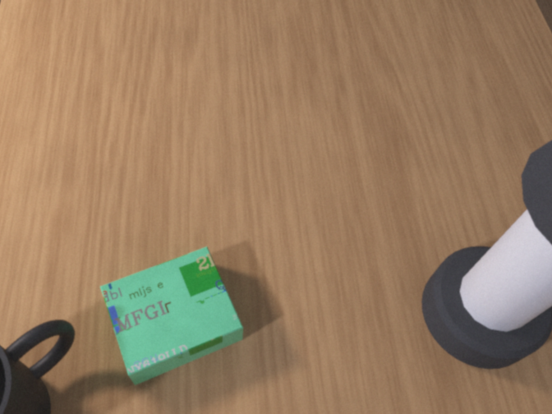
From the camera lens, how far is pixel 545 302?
323mm

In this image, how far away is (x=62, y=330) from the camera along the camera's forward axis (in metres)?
0.33

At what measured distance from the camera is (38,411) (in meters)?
0.33

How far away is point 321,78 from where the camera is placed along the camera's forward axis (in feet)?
1.72

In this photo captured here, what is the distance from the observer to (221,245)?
1.391ft

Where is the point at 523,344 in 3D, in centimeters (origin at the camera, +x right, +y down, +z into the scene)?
(16.3, 9.1, 36.5)

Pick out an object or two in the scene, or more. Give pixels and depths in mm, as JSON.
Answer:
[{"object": "box", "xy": [171, 315], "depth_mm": 362}]

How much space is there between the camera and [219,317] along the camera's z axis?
364mm

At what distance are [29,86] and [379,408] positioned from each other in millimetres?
408

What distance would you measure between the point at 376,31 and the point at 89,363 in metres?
0.42

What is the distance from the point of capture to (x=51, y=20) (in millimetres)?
539

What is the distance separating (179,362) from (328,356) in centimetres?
10.5

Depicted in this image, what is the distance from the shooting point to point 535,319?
0.38 meters

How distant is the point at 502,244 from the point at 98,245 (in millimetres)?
287

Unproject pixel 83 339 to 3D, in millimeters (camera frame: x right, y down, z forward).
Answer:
(-137, 95, 377)
